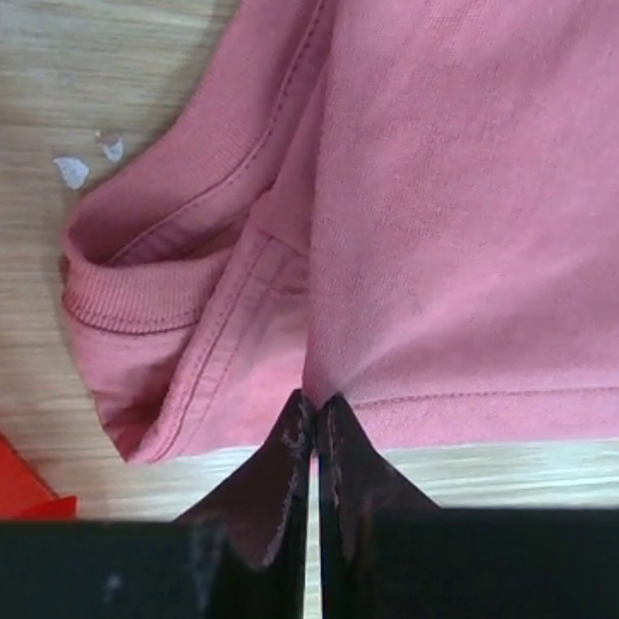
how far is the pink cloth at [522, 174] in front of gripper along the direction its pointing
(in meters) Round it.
approximately 0.04 meters

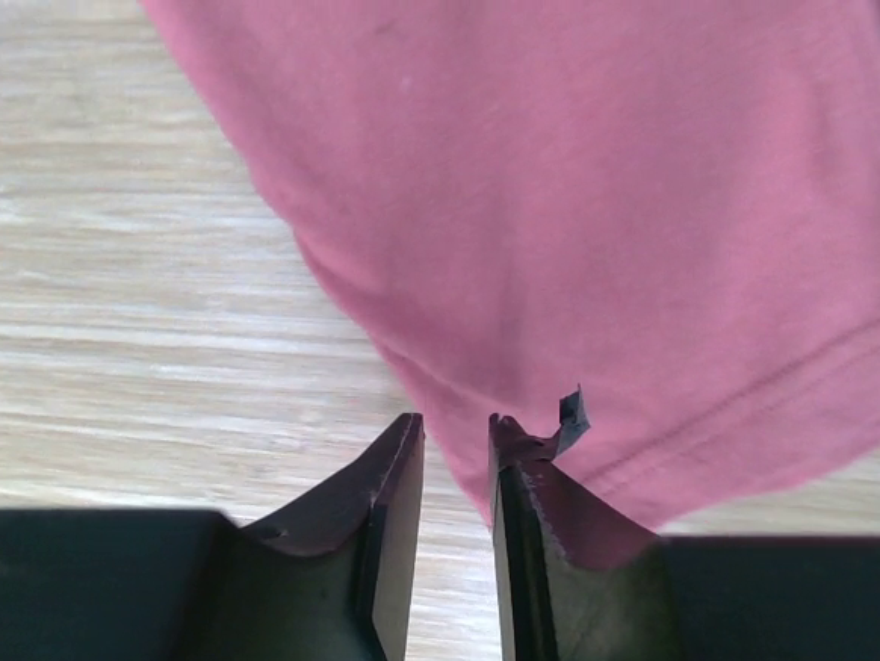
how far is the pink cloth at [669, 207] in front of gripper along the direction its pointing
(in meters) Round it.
approximately 0.04 meters

